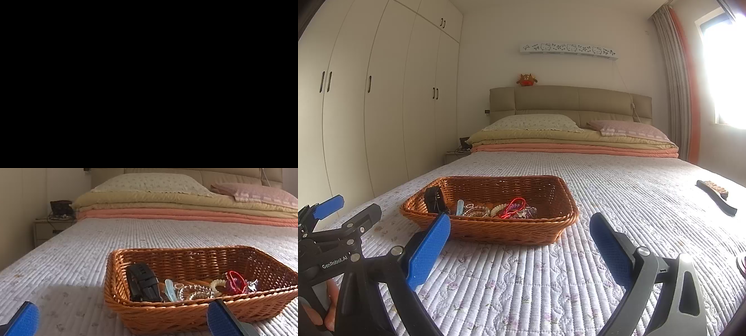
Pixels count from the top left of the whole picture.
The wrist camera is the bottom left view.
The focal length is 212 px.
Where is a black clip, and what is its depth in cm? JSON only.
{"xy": [143, 283], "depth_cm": 24.6}
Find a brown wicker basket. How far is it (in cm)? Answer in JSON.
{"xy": [192, 320], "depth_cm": 22.7}
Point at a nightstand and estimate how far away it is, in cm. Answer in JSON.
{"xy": [50, 228], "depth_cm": 171.2}
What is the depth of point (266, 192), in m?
1.20
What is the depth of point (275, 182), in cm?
161.4
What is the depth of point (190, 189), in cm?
121.4
